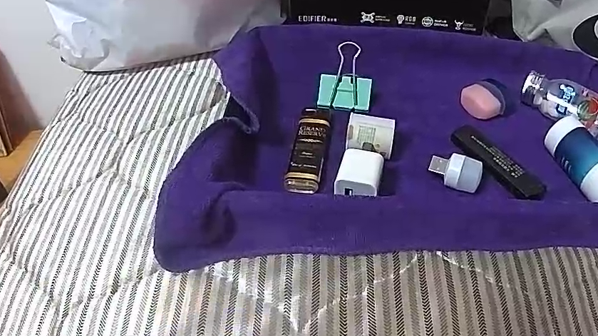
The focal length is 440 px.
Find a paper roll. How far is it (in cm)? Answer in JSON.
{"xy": [371, 133], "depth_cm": 28.8}
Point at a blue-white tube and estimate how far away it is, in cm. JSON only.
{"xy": [587, 160], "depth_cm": 27.6}
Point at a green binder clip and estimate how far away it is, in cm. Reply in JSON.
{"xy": [345, 88], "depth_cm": 33.6}
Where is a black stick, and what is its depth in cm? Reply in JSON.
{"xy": [498, 161], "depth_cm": 29.6}
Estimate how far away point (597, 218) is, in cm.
24.7
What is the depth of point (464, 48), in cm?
37.2
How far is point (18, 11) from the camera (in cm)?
45.9
